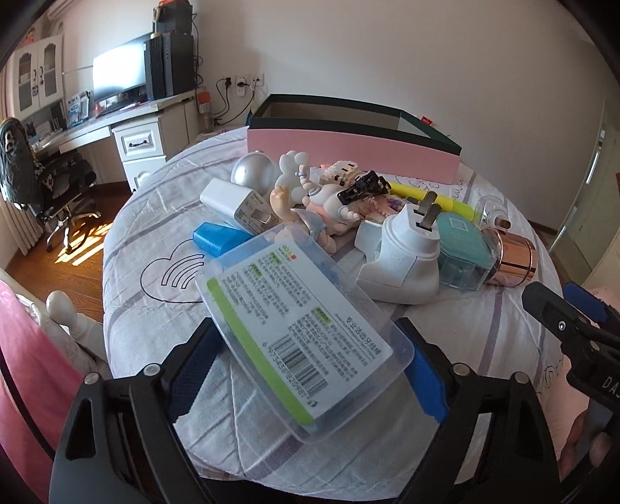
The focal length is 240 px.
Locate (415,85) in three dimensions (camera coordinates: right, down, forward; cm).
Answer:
(68.1, -104.2, 107.4)

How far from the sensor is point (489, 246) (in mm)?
146

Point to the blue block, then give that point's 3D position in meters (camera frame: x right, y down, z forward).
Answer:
(219, 239), at (-0.056, -0.011, 0.150)

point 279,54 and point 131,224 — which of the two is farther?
point 279,54

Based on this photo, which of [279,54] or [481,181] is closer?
[481,181]

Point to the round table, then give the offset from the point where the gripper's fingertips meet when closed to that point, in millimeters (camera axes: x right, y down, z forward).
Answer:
(155,302), offset (-93, -5, -5)

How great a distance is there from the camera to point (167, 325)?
4.58 inches

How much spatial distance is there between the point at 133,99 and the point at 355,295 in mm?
1682

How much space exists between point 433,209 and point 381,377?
8.5 cm

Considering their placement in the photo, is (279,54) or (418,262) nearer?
(418,262)

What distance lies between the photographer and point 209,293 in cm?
9.6

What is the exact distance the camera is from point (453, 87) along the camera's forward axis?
102.9 centimetres

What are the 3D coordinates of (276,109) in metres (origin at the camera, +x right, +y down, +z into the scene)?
(-0.056, -0.289, 0.408)

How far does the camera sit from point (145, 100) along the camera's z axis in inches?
34.90

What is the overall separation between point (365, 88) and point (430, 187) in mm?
1260

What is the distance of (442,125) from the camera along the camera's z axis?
123.1cm

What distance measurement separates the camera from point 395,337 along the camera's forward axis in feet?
0.283

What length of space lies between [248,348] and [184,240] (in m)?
0.117

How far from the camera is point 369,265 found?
0.127 metres
